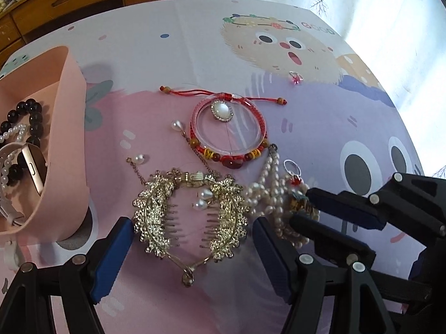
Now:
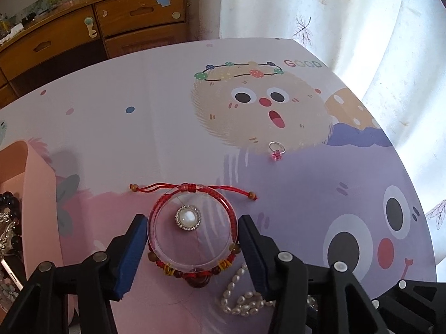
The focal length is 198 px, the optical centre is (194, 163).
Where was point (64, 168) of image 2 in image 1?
[96, 76]
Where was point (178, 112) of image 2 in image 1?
[209, 40]
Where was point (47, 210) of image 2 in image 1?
[77, 103]
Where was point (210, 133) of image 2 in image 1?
[239, 57]
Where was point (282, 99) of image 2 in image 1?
[299, 46]
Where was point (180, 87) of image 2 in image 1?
[210, 25]
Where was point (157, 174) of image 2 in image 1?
[192, 78]
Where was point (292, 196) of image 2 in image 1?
[310, 112]
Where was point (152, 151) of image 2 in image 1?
[187, 63]
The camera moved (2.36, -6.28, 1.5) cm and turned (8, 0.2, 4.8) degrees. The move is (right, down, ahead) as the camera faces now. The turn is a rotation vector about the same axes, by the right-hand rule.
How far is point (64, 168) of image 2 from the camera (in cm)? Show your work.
In image 1: (96, 76)
Lens distortion: too large to triangulate
Depth by eye ~ 17.3 cm
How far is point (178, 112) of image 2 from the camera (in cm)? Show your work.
In image 1: (209, 40)
Lens distortion: too large to triangulate
Depth by eye ~ 20.4 cm
